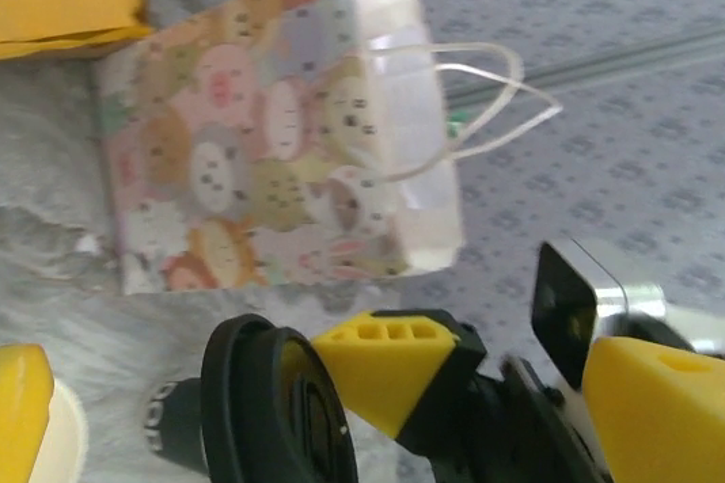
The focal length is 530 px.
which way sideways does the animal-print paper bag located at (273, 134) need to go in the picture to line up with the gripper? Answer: right
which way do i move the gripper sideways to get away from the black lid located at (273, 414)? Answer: right
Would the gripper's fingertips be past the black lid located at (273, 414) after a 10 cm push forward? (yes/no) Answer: Yes
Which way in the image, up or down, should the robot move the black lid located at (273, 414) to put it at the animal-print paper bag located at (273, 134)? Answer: up
